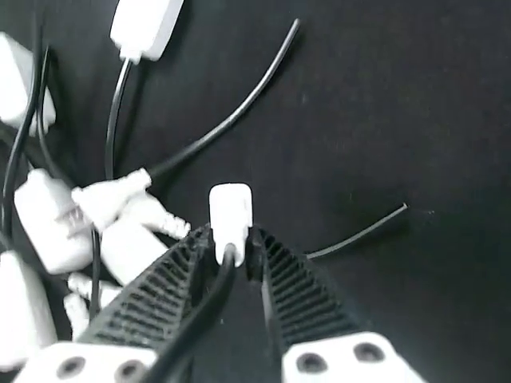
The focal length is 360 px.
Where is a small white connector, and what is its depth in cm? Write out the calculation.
Location: (231, 210)
Edge pixels: (210, 225), (252, 225)
Size in pixels = 252 - 210 = 42 px
Real size: about 1.6 cm
Depth = focal length * real size / size in pixels = 360 * 1.6 / 42 = 13.7 cm
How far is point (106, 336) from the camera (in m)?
0.082
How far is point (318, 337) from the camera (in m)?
0.084
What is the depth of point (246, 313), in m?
0.200
